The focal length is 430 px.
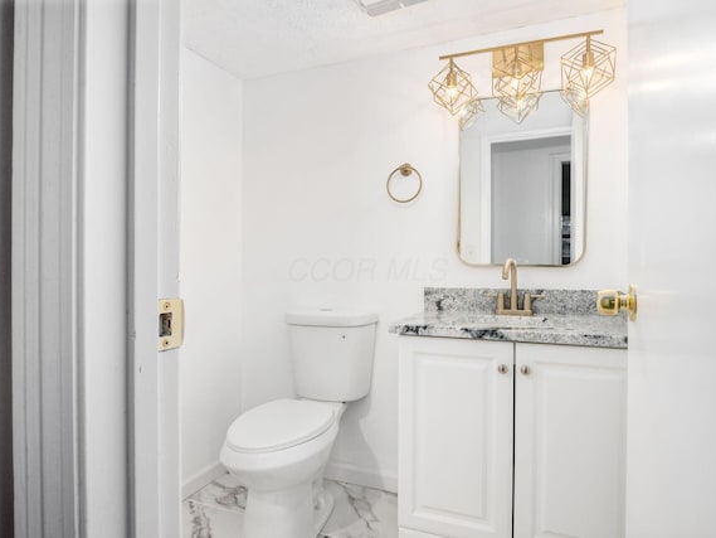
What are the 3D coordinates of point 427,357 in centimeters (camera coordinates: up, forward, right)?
(-32, 153, 25)

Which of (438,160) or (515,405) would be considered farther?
(438,160)

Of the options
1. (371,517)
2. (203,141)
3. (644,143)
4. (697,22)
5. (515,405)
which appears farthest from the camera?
(203,141)

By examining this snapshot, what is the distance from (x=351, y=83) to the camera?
220cm

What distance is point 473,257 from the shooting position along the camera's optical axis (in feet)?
6.43

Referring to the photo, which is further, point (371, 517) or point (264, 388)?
point (264, 388)

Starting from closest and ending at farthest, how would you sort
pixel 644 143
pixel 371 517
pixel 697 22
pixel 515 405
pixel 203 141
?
pixel 697 22 < pixel 644 143 < pixel 515 405 < pixel 371 517 < pixel 203 141

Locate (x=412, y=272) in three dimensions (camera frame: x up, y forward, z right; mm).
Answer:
(-19, 2077, 264)

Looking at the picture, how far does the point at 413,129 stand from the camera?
6.78 feet

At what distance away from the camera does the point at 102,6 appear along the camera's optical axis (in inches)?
19.0

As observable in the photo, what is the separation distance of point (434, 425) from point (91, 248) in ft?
4.34

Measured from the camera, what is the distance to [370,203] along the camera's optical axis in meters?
2.16

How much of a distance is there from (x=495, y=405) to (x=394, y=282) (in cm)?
82

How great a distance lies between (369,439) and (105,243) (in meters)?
1.92

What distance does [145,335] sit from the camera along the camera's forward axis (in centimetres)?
52

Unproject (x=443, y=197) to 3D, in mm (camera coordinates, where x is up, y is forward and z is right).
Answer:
(340, 2021, 407)

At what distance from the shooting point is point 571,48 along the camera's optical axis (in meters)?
1.80

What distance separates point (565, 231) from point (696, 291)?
4.97 ft

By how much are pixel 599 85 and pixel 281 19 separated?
1.37m

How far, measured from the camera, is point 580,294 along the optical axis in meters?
1.78

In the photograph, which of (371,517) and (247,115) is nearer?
(371,517)

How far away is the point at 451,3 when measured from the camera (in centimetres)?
170

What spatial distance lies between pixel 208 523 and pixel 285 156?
5.84 ft
